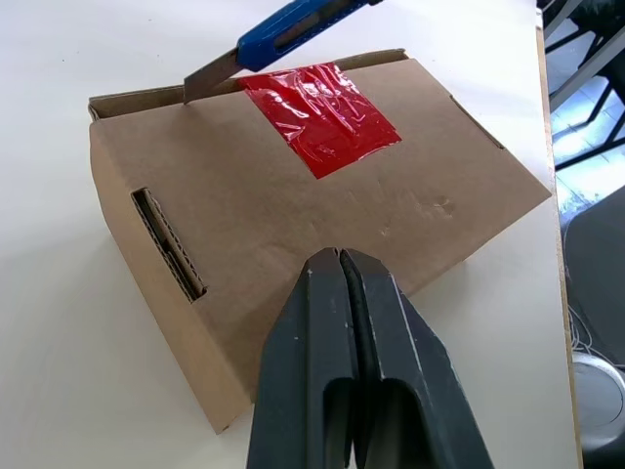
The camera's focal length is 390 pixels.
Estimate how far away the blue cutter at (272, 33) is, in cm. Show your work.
Actual span ≈ 1.1 cm
Opposite edges: (265, 19), (284, 54)
Span in pixels = √((284 − 265)² + (54 − 19)²) = 40 px
Distance = focal length × actual span / span in pixels = 390 × 1.1 / 40 = 10.7 cm
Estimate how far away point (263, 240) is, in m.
0.104
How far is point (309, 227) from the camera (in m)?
0.111
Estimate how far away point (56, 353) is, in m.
0.115
